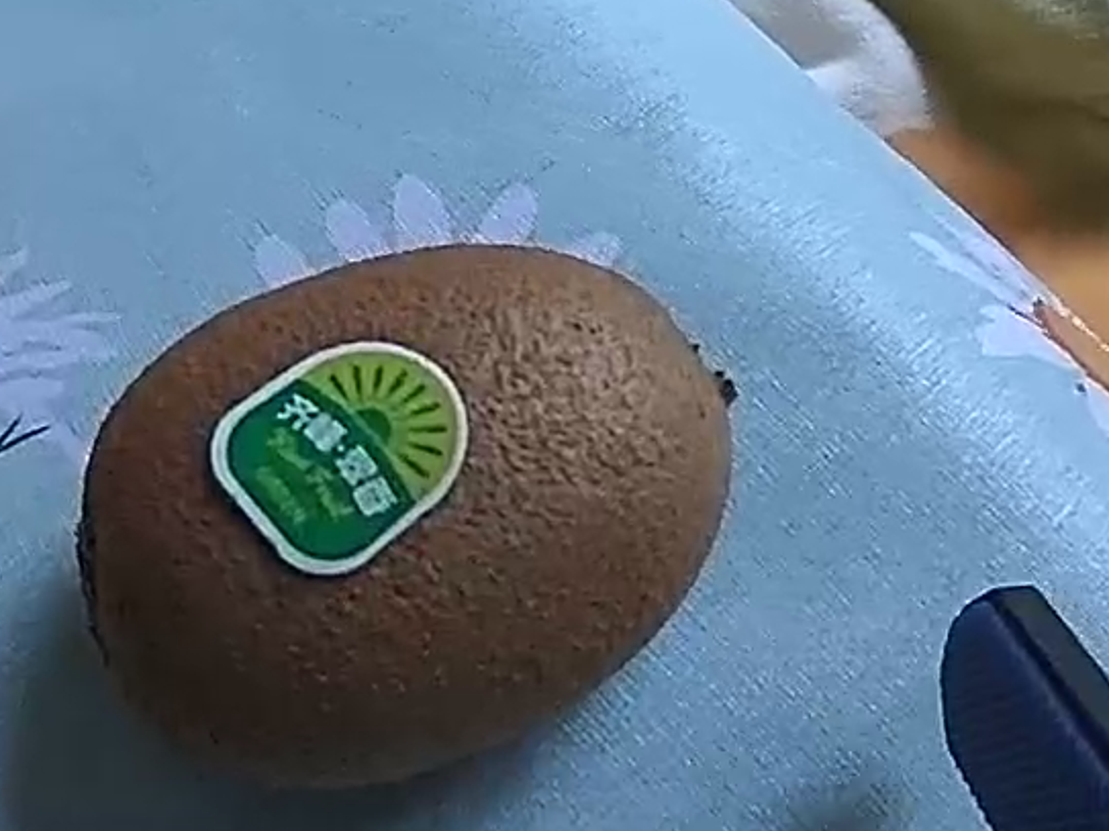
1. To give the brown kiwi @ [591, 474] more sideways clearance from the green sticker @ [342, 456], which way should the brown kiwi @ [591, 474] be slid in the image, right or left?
right
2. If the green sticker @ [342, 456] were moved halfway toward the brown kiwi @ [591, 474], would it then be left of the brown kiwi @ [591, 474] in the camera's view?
yes
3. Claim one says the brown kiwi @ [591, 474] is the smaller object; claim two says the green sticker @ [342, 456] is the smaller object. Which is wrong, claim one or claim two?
claim one
